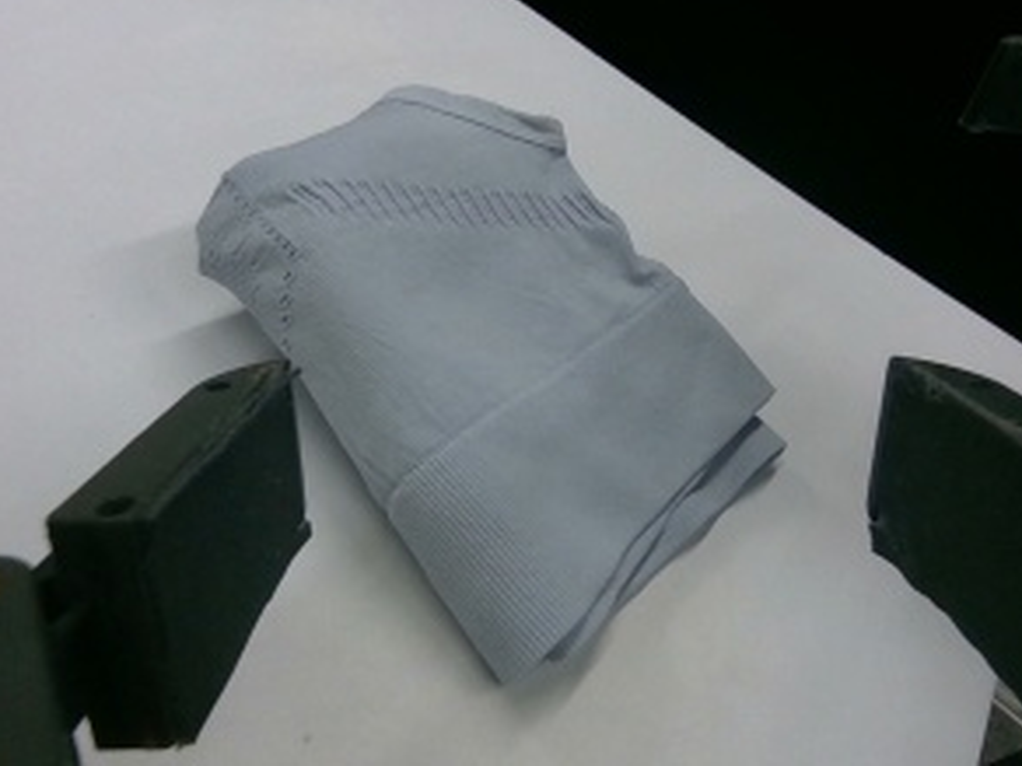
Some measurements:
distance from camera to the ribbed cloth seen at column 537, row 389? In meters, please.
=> 0.23m.
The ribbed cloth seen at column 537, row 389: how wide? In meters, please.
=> 0.17m.
